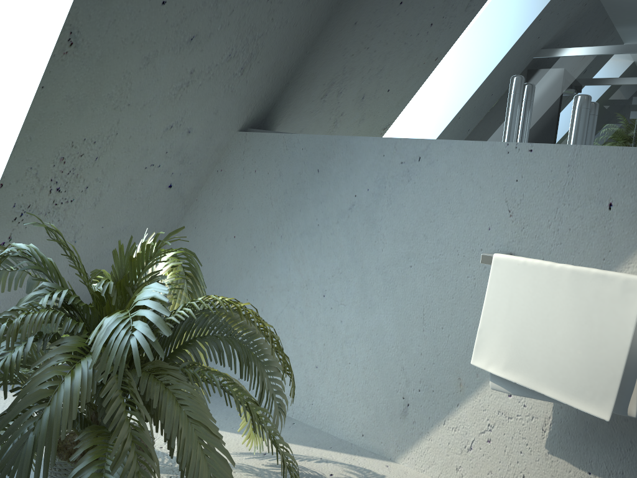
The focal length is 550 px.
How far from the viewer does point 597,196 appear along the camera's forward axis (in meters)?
1.68

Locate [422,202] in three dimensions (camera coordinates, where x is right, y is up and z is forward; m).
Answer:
(0.38, 0.13, 2.02)

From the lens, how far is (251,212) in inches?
99.4

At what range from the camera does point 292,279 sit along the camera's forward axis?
239 cm

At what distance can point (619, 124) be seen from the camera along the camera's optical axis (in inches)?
68.7

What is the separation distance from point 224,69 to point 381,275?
1040mm

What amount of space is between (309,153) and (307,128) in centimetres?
20

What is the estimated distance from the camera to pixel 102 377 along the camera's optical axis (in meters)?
1.16

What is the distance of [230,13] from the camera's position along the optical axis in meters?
2.05

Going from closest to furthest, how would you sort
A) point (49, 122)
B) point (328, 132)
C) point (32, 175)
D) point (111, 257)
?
point (49, 122) < point (32, 175) < point (328, 132) < point (111, 257)

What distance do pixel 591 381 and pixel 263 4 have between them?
1713 mm

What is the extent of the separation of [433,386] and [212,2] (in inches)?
62.8

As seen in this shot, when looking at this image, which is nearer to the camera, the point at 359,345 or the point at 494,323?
the point at 494,323

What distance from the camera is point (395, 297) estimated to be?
2097 millimetres

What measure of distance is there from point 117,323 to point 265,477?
1038 millimetres

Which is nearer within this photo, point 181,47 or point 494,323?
point 494,323

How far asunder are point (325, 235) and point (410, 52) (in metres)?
0.80

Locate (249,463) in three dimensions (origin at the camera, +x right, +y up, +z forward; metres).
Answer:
(-0.25, -0.81, 2.00)

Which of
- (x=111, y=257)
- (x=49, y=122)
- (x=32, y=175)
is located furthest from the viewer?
(x=111, y=257)

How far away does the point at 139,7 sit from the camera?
71.2 inches

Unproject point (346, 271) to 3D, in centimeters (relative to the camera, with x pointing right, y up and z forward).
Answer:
(11, -13, 222)

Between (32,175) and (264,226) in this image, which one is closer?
(32,175)

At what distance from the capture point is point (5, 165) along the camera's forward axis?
1941mm
